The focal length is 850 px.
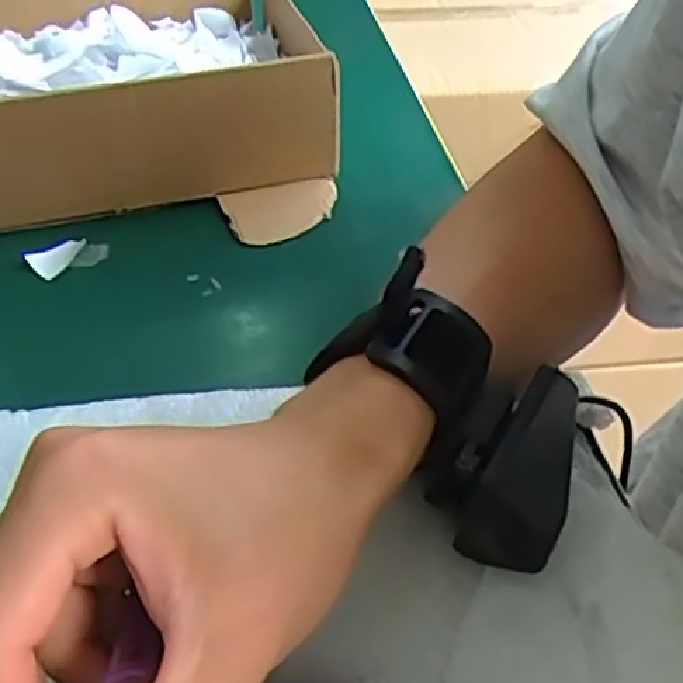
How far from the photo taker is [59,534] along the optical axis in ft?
0.577

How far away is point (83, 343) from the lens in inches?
15.57

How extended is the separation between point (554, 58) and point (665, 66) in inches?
33.63

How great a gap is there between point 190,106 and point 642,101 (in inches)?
8.70

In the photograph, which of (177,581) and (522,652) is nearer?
(177,581)

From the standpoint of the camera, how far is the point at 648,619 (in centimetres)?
25.9

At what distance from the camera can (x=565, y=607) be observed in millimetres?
261

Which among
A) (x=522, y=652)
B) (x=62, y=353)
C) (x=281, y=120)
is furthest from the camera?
(x=281, y=120)

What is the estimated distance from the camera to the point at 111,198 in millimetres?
442

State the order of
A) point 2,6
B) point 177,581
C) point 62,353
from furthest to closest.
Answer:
point 2,6 → point 62,353 → point 177,581

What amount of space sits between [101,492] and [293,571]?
0.048m

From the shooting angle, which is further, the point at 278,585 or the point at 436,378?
the point at 436,378

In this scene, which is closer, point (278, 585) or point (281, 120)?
point (278, 585)

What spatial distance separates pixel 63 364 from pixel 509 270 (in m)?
0.215

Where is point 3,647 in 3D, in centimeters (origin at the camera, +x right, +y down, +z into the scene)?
(-6.8, 6.1, 16.7)

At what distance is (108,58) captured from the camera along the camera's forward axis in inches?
17.72

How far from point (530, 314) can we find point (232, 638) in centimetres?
17.2

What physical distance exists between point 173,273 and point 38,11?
0.932 feet

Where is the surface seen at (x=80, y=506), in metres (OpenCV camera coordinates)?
(-0.056, 0.035, 0.179)

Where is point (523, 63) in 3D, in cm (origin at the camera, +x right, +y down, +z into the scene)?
(22.6, -34.6, 106.0)

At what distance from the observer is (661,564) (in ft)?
0.903

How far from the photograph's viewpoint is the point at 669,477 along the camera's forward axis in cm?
35.4

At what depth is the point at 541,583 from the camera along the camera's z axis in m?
0.266
